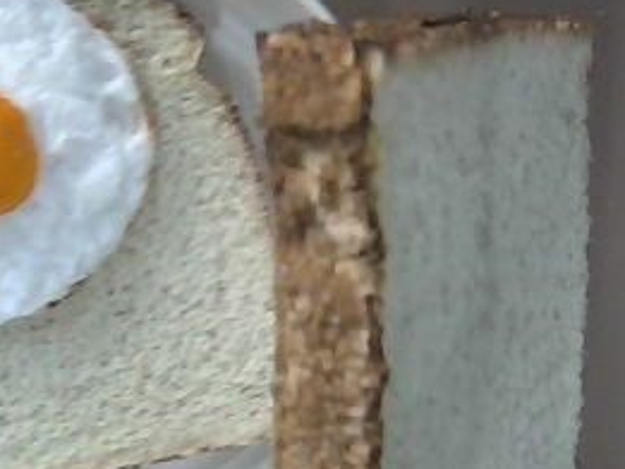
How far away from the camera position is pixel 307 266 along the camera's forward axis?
14.6 cm

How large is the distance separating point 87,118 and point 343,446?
0.16m

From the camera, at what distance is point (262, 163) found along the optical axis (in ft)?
0.99

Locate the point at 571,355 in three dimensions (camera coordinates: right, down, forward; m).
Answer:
(0.042, 0.020, 0.184)

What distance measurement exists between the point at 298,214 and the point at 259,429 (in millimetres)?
174

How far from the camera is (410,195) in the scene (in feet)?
0.48

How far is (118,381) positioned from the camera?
304 millimetres

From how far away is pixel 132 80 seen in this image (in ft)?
0.93

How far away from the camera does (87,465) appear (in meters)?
0.31

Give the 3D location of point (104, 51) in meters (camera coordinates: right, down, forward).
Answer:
(-0.053, -0.046, 0.280)

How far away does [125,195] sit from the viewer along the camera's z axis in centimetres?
28.7

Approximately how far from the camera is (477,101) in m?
0.16

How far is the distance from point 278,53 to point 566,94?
0.05 meters

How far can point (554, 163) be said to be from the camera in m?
0.17

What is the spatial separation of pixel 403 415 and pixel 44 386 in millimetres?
173

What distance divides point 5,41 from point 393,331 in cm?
16.5

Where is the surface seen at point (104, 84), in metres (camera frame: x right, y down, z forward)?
(-0.053, -0.038, 0.281)

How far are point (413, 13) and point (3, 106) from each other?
0.381 feet
